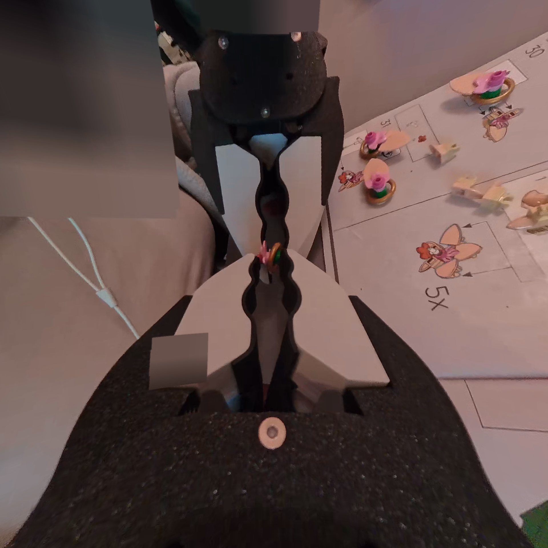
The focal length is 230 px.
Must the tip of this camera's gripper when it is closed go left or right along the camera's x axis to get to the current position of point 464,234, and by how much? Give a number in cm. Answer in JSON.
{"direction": "right", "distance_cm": 10.4}

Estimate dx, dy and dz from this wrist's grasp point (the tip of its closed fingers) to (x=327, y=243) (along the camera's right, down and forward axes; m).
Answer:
(0.040, -0.012, 0.025)

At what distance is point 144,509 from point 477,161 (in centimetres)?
20.3

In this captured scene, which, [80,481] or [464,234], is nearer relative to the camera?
[80,481]

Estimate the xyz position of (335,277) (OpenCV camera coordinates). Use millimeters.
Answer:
(41, 2, 153)

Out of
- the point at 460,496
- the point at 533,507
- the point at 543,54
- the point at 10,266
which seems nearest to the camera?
the point at 460,496

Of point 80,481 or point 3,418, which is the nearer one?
point 80,481

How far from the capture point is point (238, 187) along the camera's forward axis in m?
0.143

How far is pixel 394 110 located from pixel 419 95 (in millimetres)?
20

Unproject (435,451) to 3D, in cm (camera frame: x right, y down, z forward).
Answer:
(3.5, 3.9, 5.0)

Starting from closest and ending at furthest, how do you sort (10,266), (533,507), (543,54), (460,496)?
(460,496)
(533,507)
(10,266)
(543,54)

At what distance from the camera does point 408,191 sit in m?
0.151

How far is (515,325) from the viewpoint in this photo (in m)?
0.099

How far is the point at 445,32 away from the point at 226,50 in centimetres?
19.7

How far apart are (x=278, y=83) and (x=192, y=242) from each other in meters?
0.125

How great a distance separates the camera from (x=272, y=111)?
0.435ft

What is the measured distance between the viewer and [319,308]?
0.289 feet

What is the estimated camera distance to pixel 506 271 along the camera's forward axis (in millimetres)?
109

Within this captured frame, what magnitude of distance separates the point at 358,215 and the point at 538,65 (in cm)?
13.4

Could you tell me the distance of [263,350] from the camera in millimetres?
160

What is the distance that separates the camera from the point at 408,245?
13.7 cm

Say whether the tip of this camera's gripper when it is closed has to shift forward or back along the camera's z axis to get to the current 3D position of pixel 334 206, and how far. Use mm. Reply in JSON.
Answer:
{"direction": "forward", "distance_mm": 35}

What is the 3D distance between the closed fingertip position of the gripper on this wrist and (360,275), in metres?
0.057

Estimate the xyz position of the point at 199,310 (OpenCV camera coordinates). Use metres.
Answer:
(-0.028, 0.014, 0.086)

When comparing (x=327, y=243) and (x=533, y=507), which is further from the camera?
(x=327, y=243)

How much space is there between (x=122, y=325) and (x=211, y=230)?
0.379 ft

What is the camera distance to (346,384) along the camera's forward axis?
0.063 m
